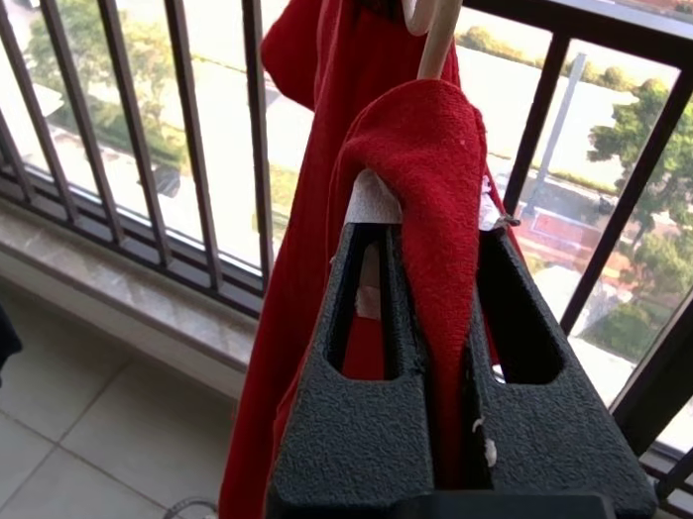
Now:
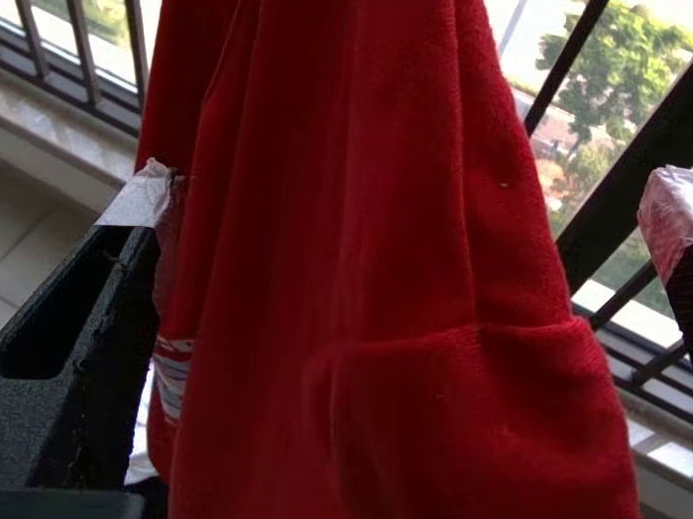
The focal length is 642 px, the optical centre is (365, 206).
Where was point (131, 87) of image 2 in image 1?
[198, 245]
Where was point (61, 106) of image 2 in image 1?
[135, 268]
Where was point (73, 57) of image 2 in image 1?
[145, 220]
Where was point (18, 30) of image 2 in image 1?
[95, 198]
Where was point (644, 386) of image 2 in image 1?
out of view
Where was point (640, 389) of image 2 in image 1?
out of view
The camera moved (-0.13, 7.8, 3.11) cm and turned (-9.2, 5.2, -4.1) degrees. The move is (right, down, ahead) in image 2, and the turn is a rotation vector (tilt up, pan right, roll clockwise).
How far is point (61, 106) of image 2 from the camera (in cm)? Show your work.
In image 1: (135, 268)
Lens distortion: small
With the camera's turn undone = (135, 268) rotated by (9.2, -5.2, 4.1) degrees = (67, 146)
Disparity in y = 146 - 106 = 40 px
Pixels from centre = 146 - 206 = -60 px
Depth = (focal length * move down - pixels from centre * move ahead) / disparity = (642 * 7.8 - (-60) * 3.11) / 40 = (5007.6 - (-186.6)) / 40 = 5194.2 / 40 = 129.9 cm
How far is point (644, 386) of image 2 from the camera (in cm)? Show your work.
In image 1: out of view, so can't triangulate
Depth ≈ 107.9 cm
